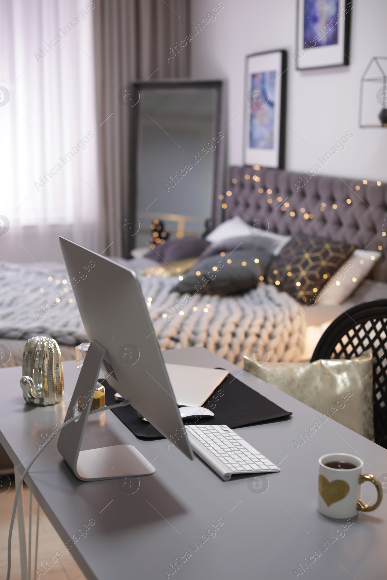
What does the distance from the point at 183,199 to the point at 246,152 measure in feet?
2.16

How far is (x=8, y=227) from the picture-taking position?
4352mm

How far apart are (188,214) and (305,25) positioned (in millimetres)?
1658

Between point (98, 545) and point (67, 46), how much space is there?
4.31 metres

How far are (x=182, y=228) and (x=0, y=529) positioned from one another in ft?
9.64

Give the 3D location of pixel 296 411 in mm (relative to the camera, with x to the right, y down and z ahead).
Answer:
(241, 285, 1309)

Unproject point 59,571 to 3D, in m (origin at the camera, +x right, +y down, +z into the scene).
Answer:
(-0.44, 0.92, 1.82)

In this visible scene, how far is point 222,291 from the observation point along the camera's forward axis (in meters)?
2.88

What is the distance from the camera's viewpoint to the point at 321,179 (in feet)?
10.7

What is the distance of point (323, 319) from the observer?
2719 millimetres

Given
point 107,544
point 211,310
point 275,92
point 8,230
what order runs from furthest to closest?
point 8,230 → point 275,92 → point 211,310 → point 107,544

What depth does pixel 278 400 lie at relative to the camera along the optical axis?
4.51 ft

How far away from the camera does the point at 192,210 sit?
4.46 meters

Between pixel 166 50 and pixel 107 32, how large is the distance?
1.77 feet

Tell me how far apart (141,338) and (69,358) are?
1.38 meters

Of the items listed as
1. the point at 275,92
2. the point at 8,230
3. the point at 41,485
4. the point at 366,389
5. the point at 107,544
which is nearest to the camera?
the point at 107,544

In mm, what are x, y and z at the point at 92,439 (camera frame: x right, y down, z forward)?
(-212, 316, 1179)

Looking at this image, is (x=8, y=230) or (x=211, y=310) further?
(x=8, y=230)

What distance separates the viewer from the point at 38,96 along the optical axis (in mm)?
4336

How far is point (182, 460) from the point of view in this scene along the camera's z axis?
3.59ft

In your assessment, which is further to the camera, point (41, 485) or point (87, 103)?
point (87, 103)

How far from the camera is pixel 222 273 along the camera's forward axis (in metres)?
2.92

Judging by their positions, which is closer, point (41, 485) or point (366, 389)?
point (41, 485)
